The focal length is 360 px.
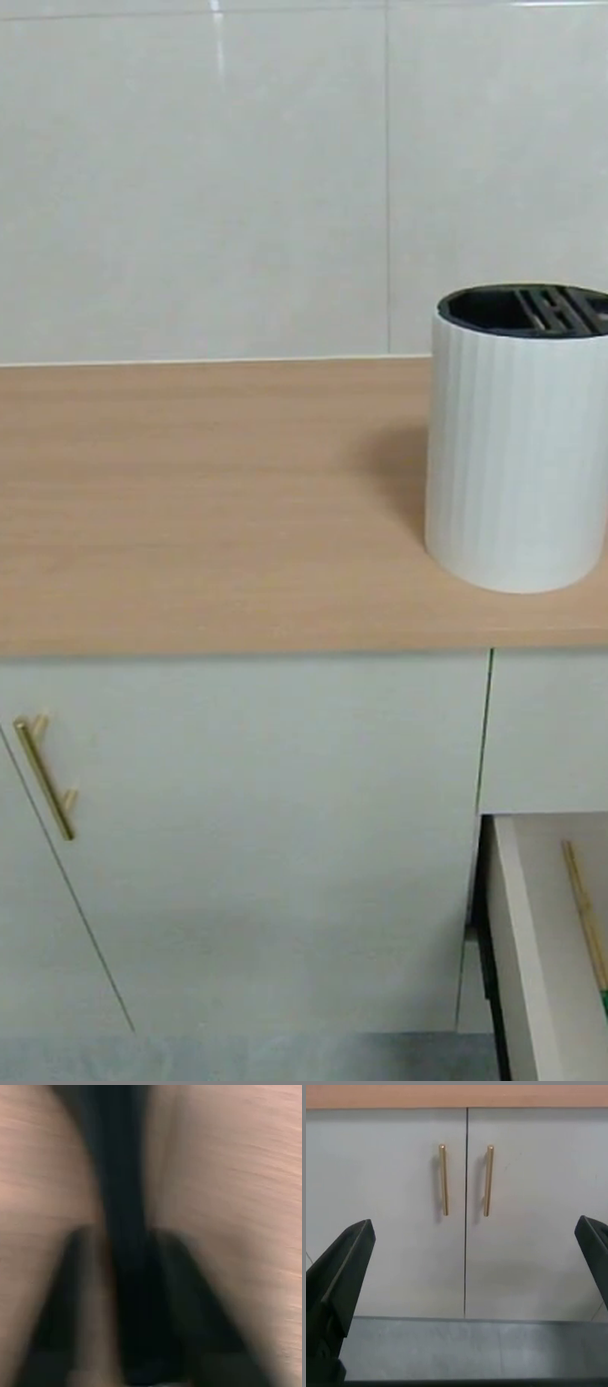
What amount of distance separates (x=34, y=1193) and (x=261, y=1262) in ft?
0.308

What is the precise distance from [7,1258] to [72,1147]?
0.166ft

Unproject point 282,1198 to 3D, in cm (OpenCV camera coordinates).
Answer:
(5.3, -1.5, 15.7)

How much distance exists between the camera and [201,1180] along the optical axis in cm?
15.2

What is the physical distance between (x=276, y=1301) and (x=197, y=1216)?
0.045 metres

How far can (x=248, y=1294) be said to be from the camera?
0.148m

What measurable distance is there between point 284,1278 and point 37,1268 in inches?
3.82

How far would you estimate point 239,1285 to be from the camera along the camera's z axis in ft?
0.485

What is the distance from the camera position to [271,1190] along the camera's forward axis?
0.514ft

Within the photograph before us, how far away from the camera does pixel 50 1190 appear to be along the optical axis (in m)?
0.139

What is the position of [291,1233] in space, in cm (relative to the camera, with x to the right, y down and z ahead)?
(5.6, -0.1, 15.6)

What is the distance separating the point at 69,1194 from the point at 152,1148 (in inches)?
1.51

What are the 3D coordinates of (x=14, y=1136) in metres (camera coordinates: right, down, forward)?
(-0.054, -0.040, 0.141)

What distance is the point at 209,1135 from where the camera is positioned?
156 mm

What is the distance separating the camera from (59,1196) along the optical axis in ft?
0.456

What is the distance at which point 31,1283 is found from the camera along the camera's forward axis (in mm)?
132

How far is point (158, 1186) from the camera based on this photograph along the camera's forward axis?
14.8 centimetres

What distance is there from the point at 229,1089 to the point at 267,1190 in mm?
45
